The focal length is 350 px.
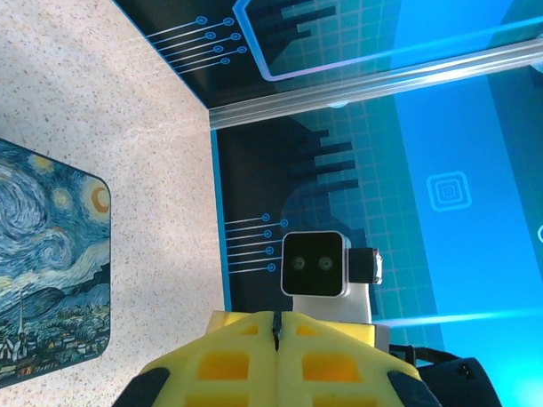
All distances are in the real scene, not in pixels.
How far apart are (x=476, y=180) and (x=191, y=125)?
57.7cm

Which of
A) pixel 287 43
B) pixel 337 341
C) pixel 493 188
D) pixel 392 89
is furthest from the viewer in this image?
pixel 392 89

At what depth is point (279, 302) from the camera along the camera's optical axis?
0.728 m

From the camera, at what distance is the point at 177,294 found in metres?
0.506

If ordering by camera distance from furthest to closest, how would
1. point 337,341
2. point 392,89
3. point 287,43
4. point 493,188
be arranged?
point 392,89 → point 493,188 → point 287,43 → point 337,341

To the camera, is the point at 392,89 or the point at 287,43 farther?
the point at 392,89

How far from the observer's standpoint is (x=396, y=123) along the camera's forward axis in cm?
74.9

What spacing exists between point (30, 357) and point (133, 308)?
22.0 cm

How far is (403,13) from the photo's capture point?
0.583 m

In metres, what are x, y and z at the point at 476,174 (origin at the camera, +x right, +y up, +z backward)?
(0.415, 0.058, -0.693)

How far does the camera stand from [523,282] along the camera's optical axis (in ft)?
2.096

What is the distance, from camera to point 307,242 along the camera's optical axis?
0.717 feet

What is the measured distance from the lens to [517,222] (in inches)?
25.96

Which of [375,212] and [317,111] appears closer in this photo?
[375,212]

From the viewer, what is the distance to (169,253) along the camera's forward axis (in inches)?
19.87

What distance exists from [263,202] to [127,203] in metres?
0.392

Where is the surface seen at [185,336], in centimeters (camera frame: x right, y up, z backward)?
(-12.8, -19.7, -51.0)

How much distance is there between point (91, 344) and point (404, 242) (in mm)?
612

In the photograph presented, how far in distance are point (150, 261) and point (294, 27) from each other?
0.447 meters

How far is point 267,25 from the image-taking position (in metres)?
0.577

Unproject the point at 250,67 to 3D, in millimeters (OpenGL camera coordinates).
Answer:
(-42, 268, -684)

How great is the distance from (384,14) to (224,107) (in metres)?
0.387

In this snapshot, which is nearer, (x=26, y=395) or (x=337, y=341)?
(x=337, y=341)
